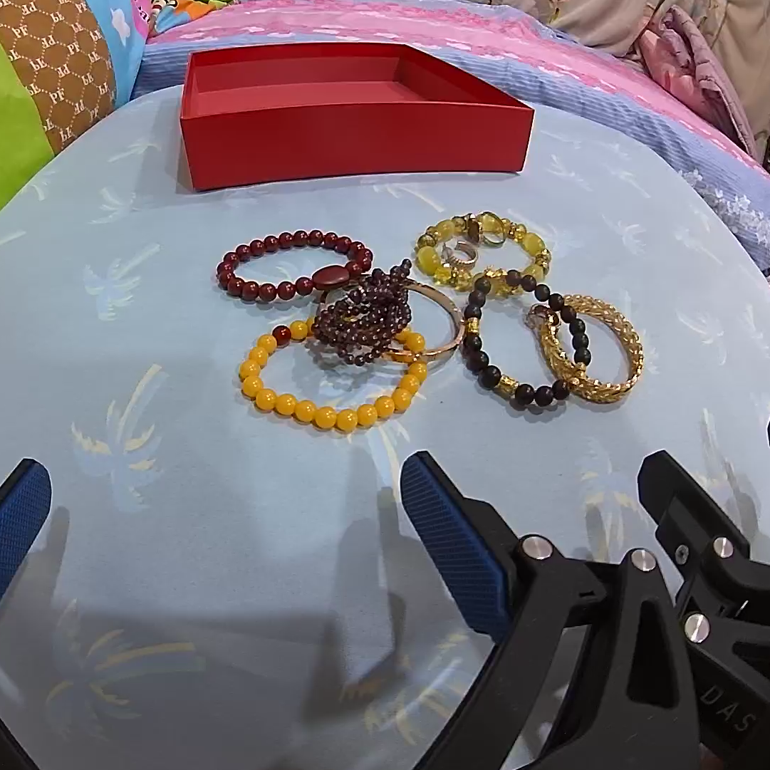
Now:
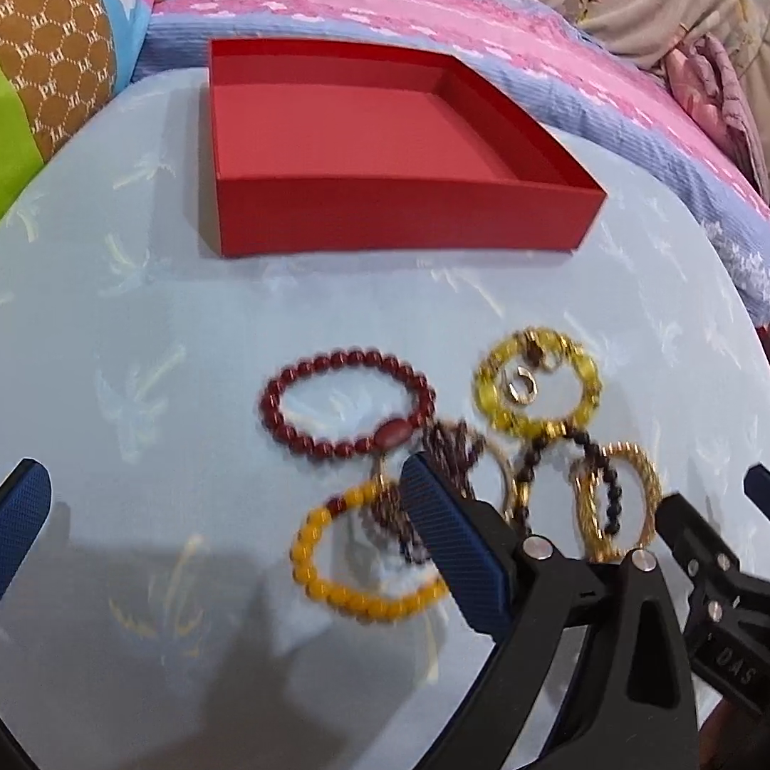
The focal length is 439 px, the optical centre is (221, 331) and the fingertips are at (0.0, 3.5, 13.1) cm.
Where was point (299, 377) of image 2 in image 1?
[251, 254]
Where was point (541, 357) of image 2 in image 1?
[482, 234]
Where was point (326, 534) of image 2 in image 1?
[273, 359]
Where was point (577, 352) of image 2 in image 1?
[520, 232]
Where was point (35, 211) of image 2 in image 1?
[45, 182]
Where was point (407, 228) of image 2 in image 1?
[351, 154]
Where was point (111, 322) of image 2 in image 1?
[100, 237]
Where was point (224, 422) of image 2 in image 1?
[187, 288]
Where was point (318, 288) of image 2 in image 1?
[272, 201]
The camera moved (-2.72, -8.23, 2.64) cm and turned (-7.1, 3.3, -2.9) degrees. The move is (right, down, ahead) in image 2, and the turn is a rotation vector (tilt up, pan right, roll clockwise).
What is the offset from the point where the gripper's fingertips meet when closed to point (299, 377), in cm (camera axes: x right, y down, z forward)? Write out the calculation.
Same point in image 1: (251, 254)
Lens distortion: small
With the camera's turn undone = (251, 254) rotated by (7.1, -3.3, 2.9) degrees = (232, 198)
Parallax in y = 198 - 377 = -179 px
Pixels from centre = 198 - 331 = -133 px
Depth = (focal length * move down - pixels from centre * move ahead) / parallax = (439 * (-8.23) - (-133) * 2.64) / (-179) = (-3612.97 - (-351.12)) / (-179) = -3261.85 / (-179) = 18.2 cm
Right of the camera = (x - centre x) * depth / focal length = (299 - 221) * 18.2 / 439 = 3.2 cm
Down from the camera = (y - centre y) * depth / focal length = (377 - 331) * 18.2 / 439 = 1.9 cm
Offset = (right, down, depth) - fingertips = (3.2, 1.9, 18.2) - (0.0, 3.5, 13.1) = (3.2, -1.6, 5.1) cm
Between the fingers? no
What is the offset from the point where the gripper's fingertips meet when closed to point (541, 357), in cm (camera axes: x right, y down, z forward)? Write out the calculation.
Same point in image 1: (482, 234)
Lens distortion: too large to triangulate
Estimated depth ~ 17.1 cm
Right of the camera ~ 15.5 cm
Down from the camera ~ 1.3 cm
Offset = (right, down, depth) - fingertips = (15.5, 1.3, 17.1) - (0.0, 3.5, 13.1) = (15.5, -2.2, 4.0) cm
Between the fingers? no
